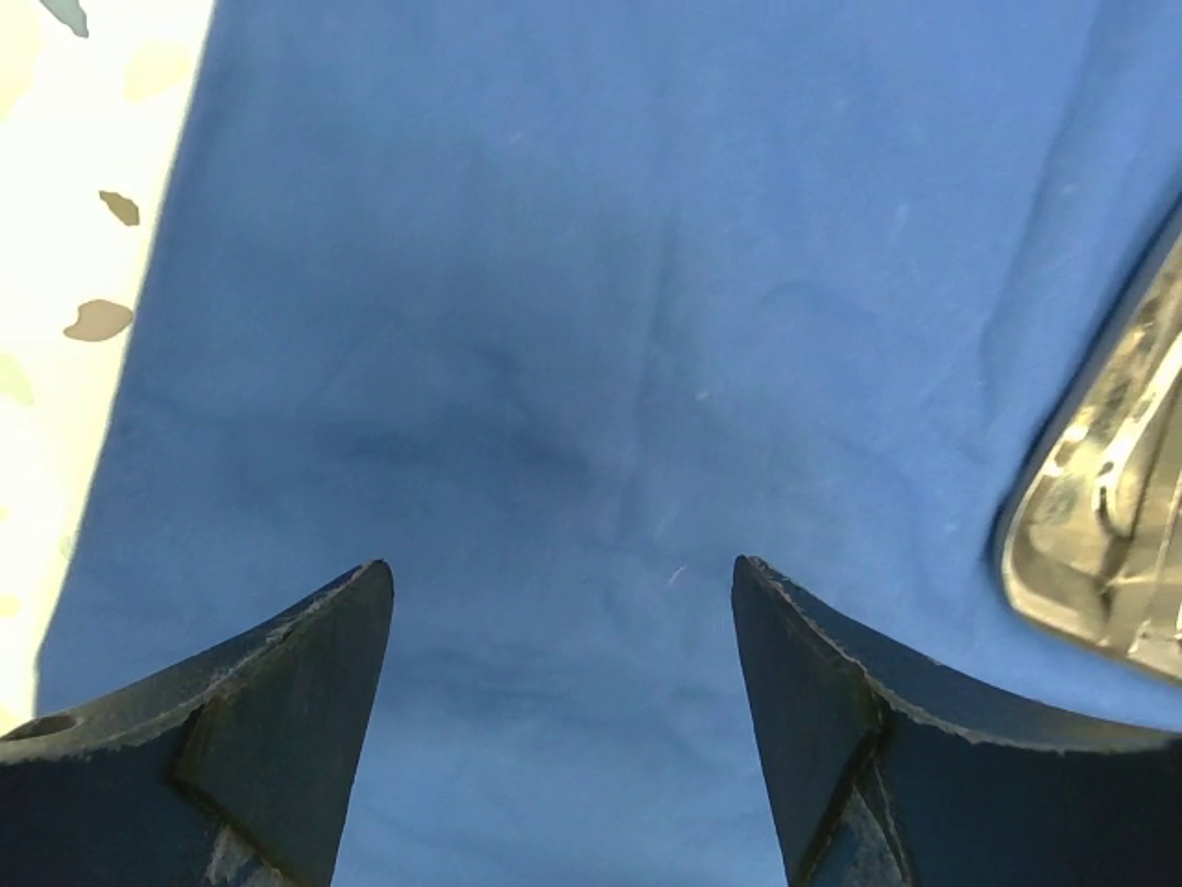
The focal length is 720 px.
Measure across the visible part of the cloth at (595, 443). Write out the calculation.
Actual size ≈ 24.7 cm
Edges: (106, 443), (1029, 443)
Apparent size = 1029 - 106 = 923 px
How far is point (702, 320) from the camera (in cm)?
18.3
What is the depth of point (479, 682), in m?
0.197
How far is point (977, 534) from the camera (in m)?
0.220
